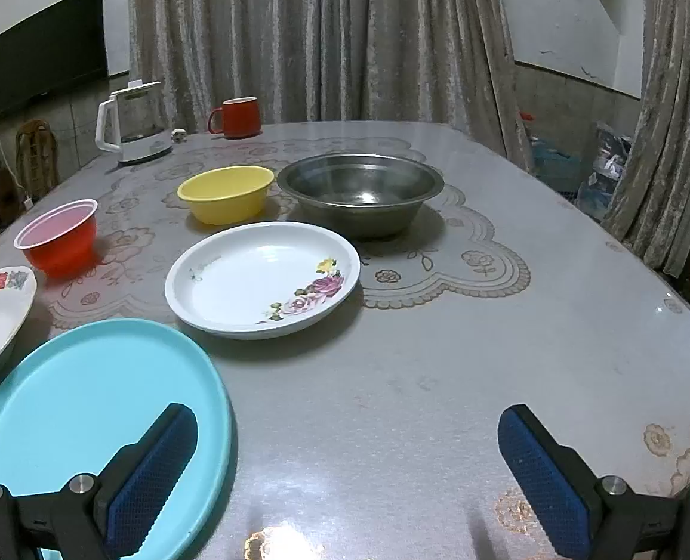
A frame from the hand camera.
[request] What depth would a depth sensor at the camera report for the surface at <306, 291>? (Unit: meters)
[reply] 0.288 m
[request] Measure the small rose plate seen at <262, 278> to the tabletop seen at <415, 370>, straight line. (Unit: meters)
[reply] 0.149 m
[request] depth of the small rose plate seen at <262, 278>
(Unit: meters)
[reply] 0.304 m
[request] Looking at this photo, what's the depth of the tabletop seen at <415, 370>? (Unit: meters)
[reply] 0.230 m
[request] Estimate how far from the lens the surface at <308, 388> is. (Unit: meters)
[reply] 0.218 m
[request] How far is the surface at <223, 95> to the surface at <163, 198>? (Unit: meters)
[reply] 1.558 m
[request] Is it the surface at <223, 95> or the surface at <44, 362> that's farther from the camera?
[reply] The surface at <223, 95>
